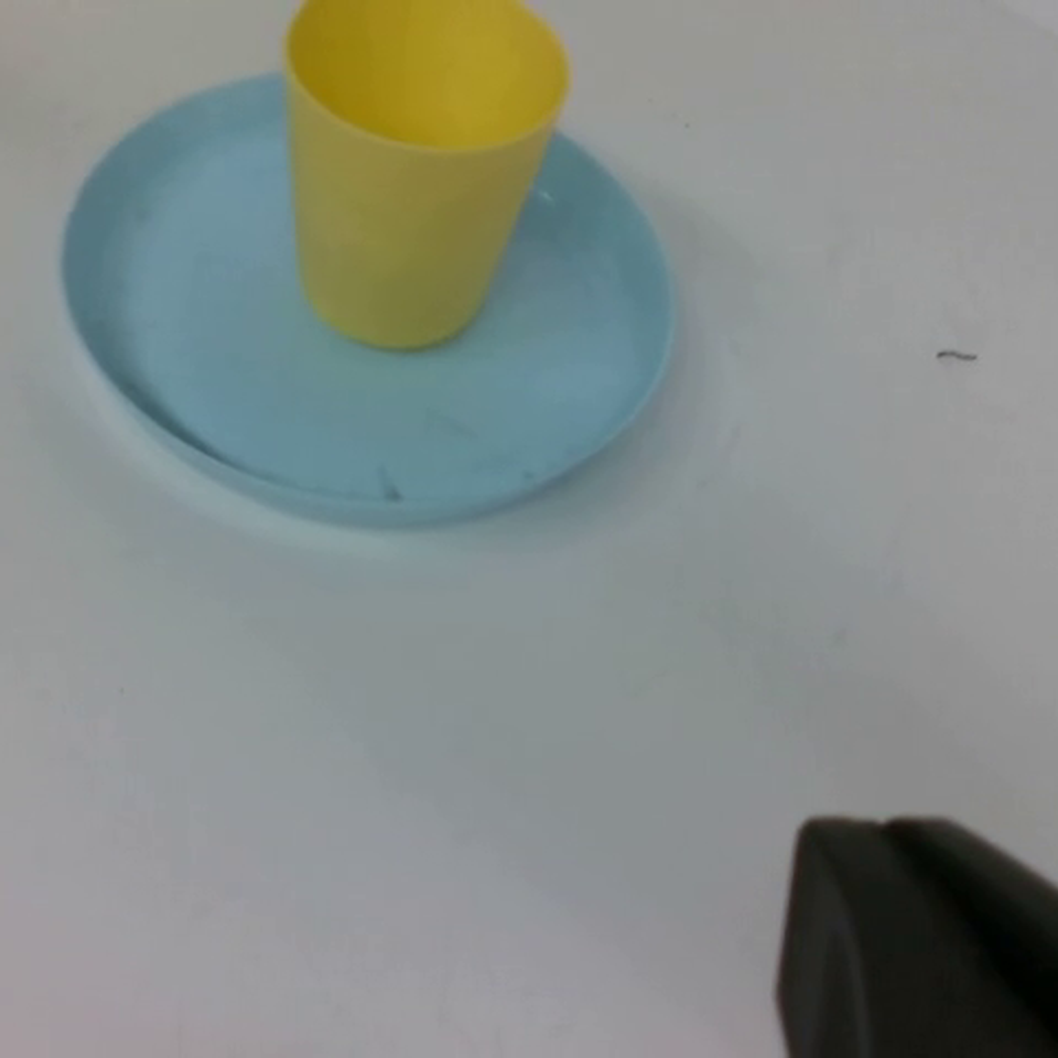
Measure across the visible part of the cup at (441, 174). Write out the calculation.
Actual size ≈ 6.5 cm
Edge pixels: (294, 174), (534, 174)
Size in the image = 534 − 294 = 240 px
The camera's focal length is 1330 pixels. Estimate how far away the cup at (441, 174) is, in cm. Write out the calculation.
Distance from the camera = focal length × actual size / size in the image = 1330 × 6.5 / 240 = 36.0 cm
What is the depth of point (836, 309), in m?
0.417
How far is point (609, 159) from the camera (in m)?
0.448
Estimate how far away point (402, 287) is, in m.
0.373
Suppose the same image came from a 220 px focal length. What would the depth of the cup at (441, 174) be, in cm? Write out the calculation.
Distance from the camera = focal length × actual size / size in the image = 220 × 6.5 / 240 = 6.0 cm
